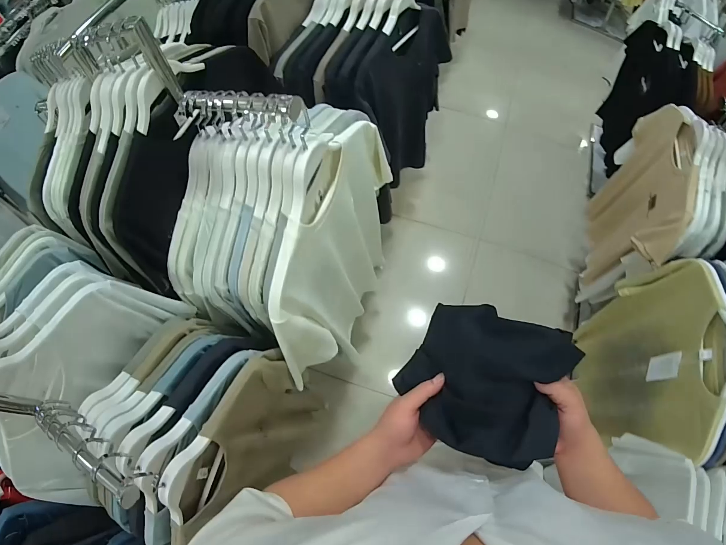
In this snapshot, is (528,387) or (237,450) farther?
(237,450)

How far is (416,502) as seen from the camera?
0.303 metres

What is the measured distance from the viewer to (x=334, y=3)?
0.714 metres

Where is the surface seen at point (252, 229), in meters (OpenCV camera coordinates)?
(-0.178, -0.069, 0.571)

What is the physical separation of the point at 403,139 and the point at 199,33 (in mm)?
699

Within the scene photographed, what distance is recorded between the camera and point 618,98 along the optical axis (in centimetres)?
101.6

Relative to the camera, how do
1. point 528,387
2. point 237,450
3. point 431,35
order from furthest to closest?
1. point 431,35
2. point 237,450
3. point 528,387

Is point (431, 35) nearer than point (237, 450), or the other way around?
point (237, 450)

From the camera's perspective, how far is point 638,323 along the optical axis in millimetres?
703

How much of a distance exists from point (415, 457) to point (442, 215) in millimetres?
1305

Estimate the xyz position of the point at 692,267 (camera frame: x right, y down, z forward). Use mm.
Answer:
(674, -17, 532)

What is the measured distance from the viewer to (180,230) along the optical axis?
0.593 meters

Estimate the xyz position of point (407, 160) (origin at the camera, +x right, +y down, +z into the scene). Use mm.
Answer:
(153, -398, 1263)

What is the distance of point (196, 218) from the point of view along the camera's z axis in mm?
595

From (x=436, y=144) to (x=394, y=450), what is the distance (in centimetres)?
167.0

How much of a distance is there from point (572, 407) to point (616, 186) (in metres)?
0.879

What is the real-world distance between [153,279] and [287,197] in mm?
283

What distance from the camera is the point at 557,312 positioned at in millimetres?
1365

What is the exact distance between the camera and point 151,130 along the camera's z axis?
477 millimetres

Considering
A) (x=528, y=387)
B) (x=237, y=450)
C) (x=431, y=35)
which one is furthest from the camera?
(x=431, y=35)

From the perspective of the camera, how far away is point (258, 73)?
0.679 m

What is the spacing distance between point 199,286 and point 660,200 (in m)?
1.033
